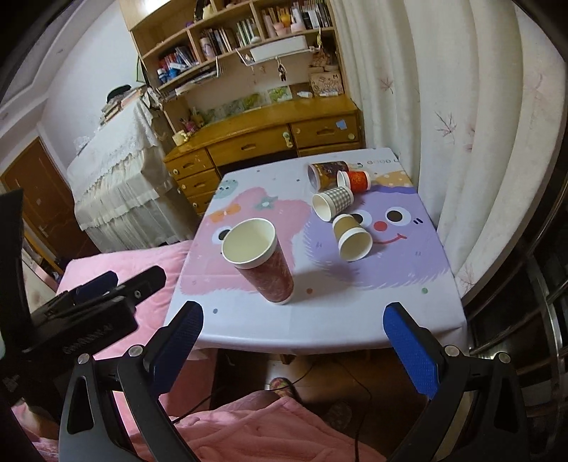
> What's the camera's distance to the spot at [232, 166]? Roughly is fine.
around 69 inches
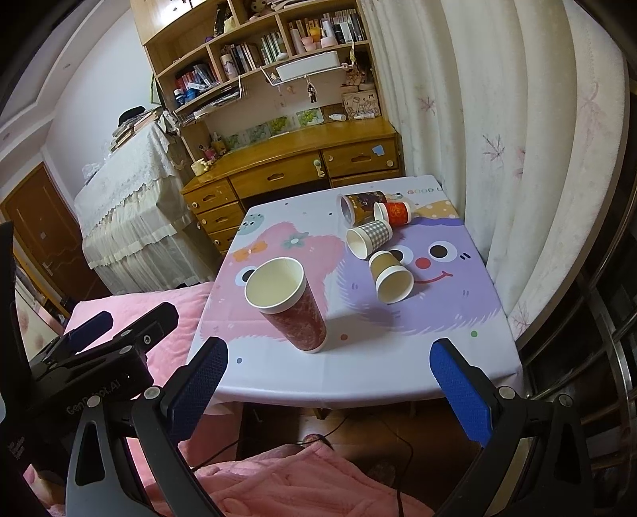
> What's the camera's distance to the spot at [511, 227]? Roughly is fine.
around 15 inches
